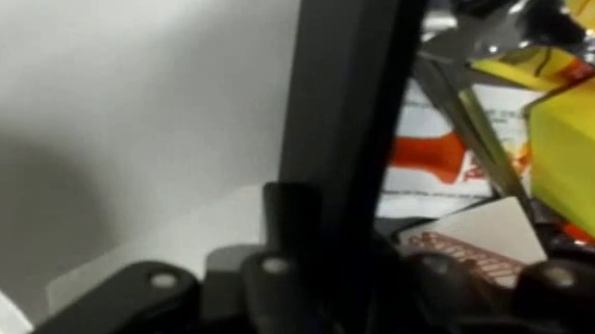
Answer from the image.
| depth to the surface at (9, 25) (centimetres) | 18.2 |
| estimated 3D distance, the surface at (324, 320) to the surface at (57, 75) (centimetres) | 11.9 |
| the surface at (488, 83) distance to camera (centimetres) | 19.4 |
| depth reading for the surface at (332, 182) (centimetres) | 13.8 |
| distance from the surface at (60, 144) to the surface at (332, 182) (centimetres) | 10.1 |
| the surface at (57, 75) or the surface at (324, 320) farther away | surface at (57, 75) |
